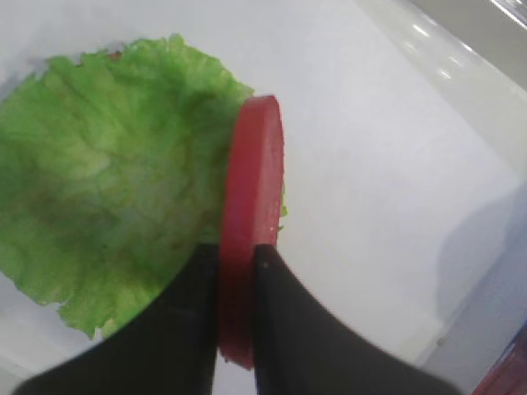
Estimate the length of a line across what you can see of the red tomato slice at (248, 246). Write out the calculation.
Real size ≈ 7.3 cm
Endpoints: (237, 364), (263, 97)
Size in pixels = √((263 − 237)² + (364 − 97)²) = 268 px
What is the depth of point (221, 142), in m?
0.174
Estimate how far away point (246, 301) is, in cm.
10.8
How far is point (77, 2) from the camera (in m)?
0.177
